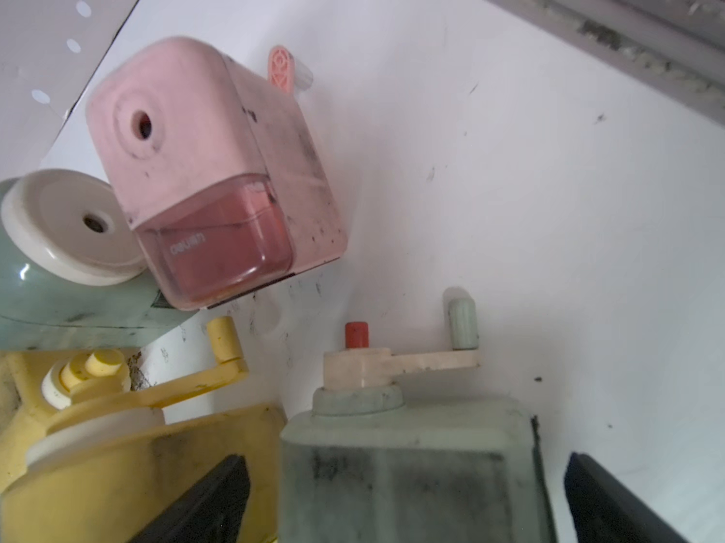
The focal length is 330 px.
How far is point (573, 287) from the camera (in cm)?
13.0
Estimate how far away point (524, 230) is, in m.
0.139
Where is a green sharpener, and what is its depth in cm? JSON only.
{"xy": [413, 516], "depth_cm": 8.4}
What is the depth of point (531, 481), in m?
0.079
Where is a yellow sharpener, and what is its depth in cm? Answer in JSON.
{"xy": [111, 471], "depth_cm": 9.5}
